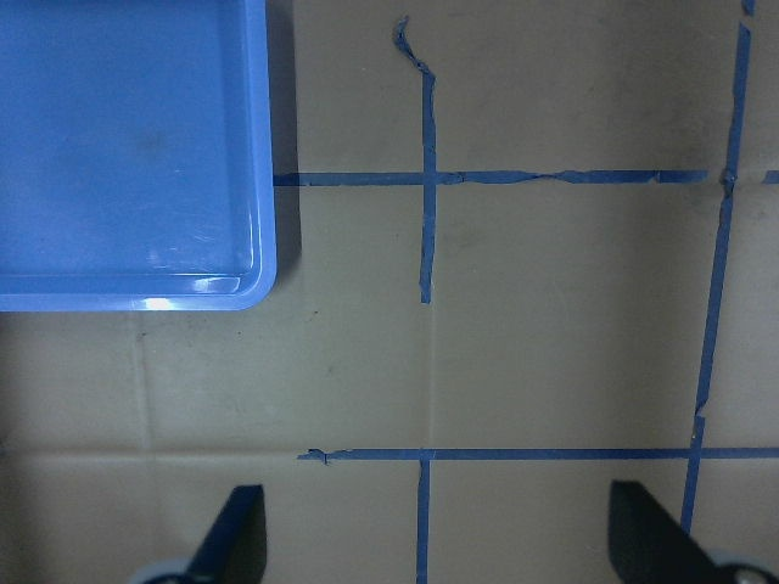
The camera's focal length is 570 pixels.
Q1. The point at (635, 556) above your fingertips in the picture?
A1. no

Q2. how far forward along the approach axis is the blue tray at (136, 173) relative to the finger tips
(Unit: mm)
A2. 304

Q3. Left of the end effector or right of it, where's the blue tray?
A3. left

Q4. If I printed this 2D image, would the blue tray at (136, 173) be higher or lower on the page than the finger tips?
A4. higher

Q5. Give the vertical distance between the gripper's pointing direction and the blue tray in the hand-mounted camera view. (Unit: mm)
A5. up 119

